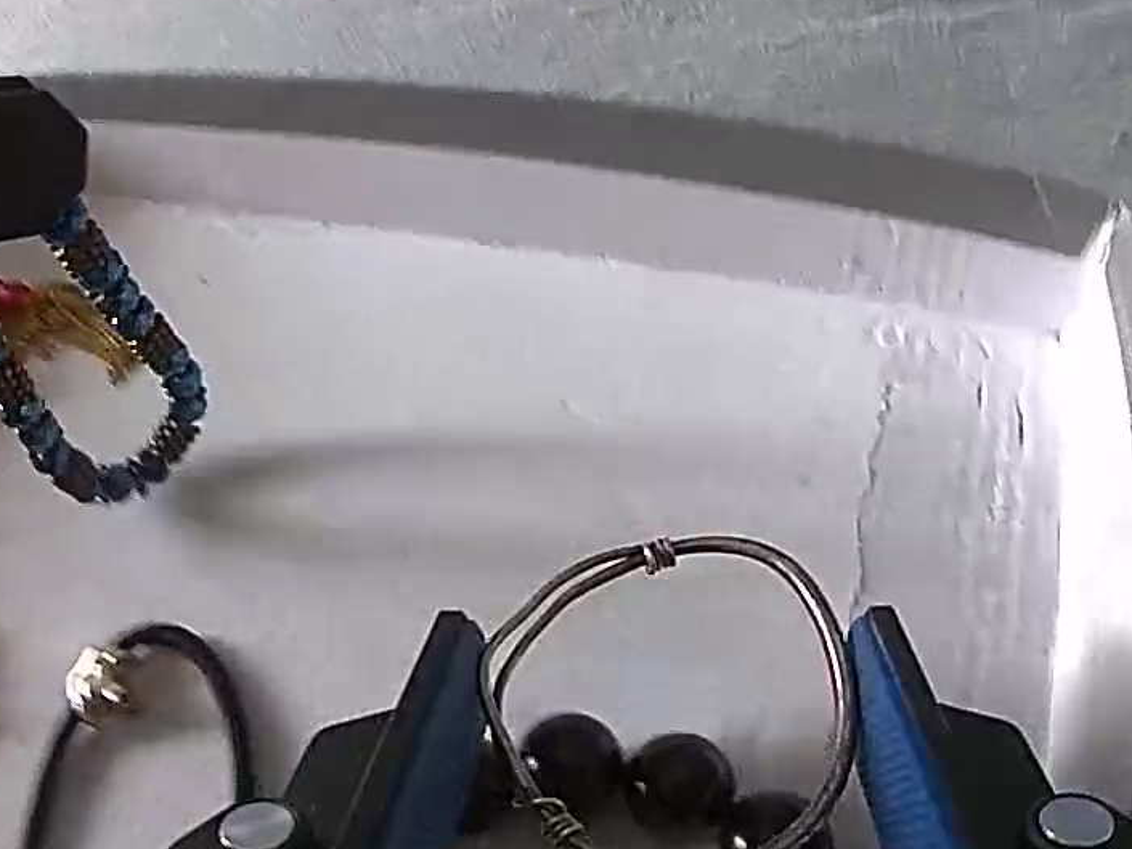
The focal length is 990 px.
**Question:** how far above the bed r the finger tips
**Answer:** 0.7 in

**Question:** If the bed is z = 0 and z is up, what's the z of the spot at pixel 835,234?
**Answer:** 0.9 in

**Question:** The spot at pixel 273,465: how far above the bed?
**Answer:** 0.0 in

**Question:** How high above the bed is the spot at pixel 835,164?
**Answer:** 1.4 in

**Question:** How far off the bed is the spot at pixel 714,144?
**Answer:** 1.4 in

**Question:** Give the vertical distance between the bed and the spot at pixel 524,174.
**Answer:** 1.0 in

